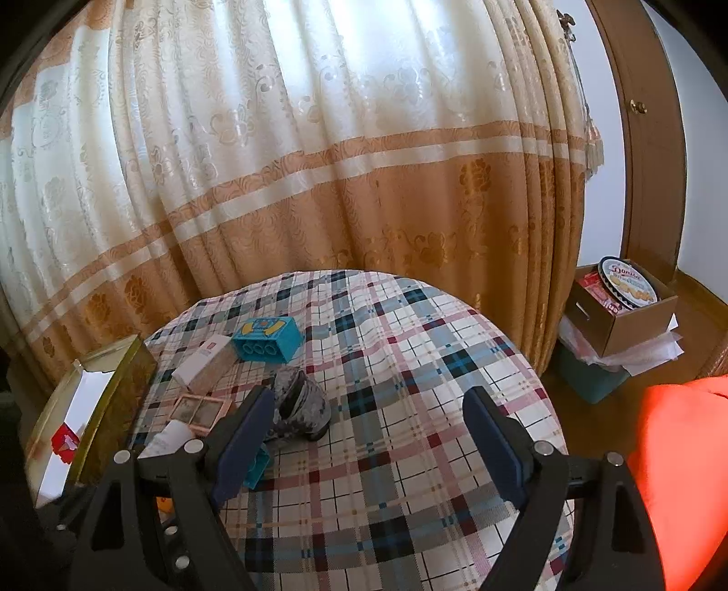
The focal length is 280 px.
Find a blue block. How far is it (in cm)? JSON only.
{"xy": [274, 339], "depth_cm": 25.5}
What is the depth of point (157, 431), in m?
0.212
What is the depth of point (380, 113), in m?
0.434
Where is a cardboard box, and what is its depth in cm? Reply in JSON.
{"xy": [597, 321], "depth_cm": 57.5}
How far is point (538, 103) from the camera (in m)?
0.368
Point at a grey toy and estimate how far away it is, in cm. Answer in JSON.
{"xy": [301, 413], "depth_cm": 17.6}
